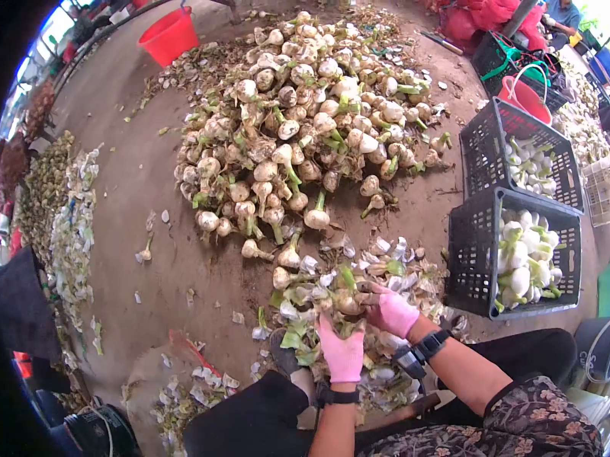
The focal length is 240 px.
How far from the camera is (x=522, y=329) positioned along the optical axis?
49.2 centimetres

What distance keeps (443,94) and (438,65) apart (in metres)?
0.206

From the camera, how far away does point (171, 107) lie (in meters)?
0.807

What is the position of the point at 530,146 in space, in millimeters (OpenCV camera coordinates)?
(776, -295, 490)

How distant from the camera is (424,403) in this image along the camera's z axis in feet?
1.177

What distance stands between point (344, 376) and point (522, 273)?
43.9 cm

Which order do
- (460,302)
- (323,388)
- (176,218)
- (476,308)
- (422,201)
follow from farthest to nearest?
1. (176,218)
2. (422,201)
3. (460,302)
4. (476,308)
5. (323,388)

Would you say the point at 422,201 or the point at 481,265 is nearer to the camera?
the point at 481,265

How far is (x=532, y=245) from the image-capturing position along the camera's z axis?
1.201 ft

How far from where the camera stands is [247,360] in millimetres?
599

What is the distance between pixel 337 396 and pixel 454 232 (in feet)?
1.714

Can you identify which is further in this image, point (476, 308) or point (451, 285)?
point (451, 285)

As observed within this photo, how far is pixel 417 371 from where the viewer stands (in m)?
0.310

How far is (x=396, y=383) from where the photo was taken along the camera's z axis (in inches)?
16.28

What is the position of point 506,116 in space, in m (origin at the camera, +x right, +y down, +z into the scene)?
(0.608, -0.355, 0.457)

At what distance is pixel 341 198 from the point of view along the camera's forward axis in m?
0.645

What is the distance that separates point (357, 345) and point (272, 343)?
13.02 inches

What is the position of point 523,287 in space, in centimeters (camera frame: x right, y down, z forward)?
(47.8, 13.9, 33.6)

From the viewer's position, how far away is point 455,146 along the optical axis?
63.2 centimetres

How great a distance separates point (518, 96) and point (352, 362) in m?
0.957

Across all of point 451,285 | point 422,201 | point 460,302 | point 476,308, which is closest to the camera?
point 476,308

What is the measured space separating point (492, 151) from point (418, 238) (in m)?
0.337

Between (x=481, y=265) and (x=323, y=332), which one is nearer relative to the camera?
(x=323, y=332)
